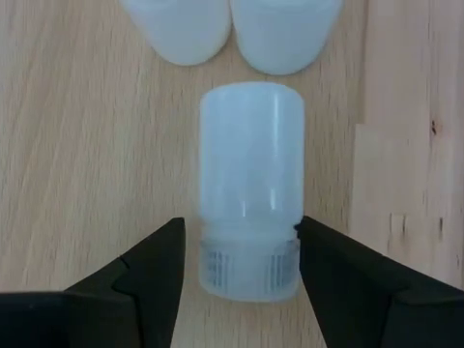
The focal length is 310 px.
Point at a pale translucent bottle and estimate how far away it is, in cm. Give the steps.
Position in the image: (250, 199)
Edges: (251, 82), (251, 301)
Span in the image = 301 - 82 = 219 px
Physical span ≈ 6.4 cm
Depth = focal length × physical span / span in the image = 310 × 6.4 / 219 = 9.1 cm
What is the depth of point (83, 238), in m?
0.121
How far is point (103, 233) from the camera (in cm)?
12.0
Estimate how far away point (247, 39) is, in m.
0.095
